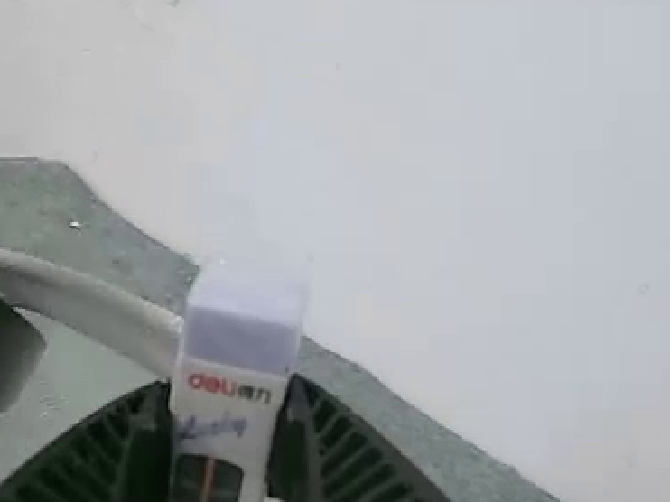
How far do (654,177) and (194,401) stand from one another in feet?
1.43

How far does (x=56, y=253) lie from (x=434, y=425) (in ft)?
1.07

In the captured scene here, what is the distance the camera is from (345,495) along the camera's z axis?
0.10m

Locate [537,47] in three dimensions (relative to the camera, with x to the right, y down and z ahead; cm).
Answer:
(12.5, -12.6, 51.7)

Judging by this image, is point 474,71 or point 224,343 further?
point 474,71

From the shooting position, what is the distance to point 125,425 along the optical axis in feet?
0.36

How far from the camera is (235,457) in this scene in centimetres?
12.4

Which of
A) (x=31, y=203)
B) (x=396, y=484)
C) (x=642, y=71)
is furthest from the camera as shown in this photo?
(x=31, y=203)

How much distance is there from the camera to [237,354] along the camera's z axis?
119 millimetres

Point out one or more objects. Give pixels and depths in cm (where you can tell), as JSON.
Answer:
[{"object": "pouch", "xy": [67, 295]}, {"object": "eraser", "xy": [230, 345], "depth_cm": 11.8}]

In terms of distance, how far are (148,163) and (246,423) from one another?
0.64 meters

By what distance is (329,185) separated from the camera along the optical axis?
0.63 metres

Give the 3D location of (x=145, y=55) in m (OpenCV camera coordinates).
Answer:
(-0.166, -0.172, 0.703)

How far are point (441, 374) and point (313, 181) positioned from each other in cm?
17.7

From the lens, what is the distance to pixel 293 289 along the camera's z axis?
12.4 centimetres

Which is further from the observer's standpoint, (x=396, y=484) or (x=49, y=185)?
(x=49, y=185)

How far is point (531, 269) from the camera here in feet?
1.82

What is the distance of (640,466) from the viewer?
1.807 ft
